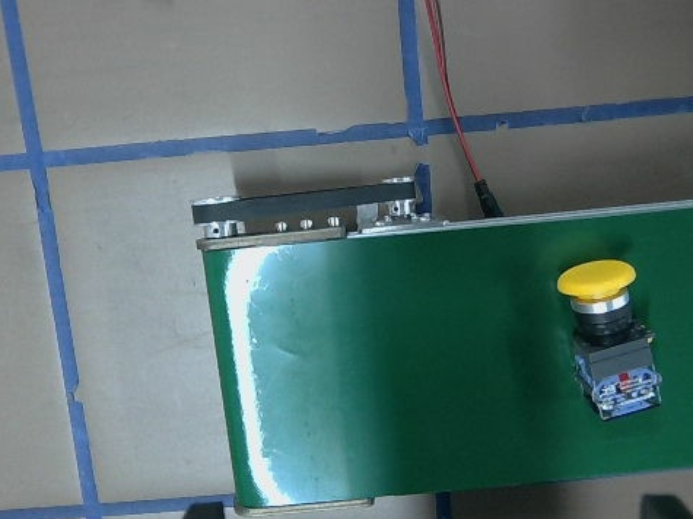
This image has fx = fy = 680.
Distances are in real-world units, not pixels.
Prompt: The spot at pixel (614,70) and the spot at pixel (355,48): distance?
Response: 15.9 cm

Prompt: Estimate how far from the lens the spot at pixel (174,445) is.
Response: 45.7 cm

Prompt: From where this photo was taken, how far away is the spot at pixel (3,442)?
Response: 46.0 cm

Prompt: Camera distance of the spot at pixel (59,268)?
Response: 44.0 cm

Prompt: So how far away from us is the spot at pixel (115,226) in this picture?
Response: 43.5 cm

Prompt: Range to the spot at pixel (614,70)?
Response: 40.9 cm

Prompt: At what distance from the camera does the spot at pixel (355,48) appear?
Response: 41.3 cm

Prompt: Quick one: depth of the spot at pixel (18,302)?
Response: 44.4 cm

